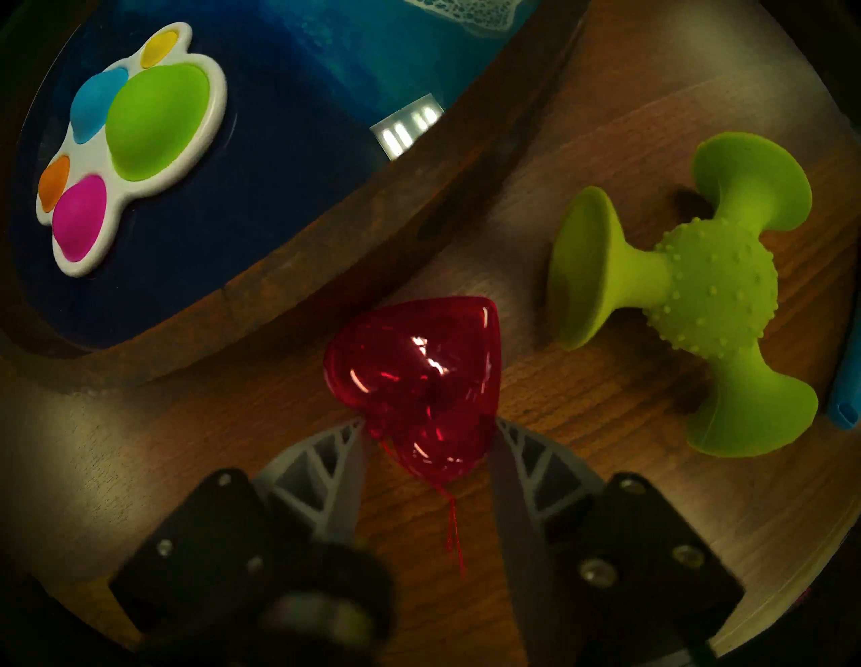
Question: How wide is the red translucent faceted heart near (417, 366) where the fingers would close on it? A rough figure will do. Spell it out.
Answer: Fifty-eight millimetres.

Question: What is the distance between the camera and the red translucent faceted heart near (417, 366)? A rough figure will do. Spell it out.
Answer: One hundred fifteen millimetres.

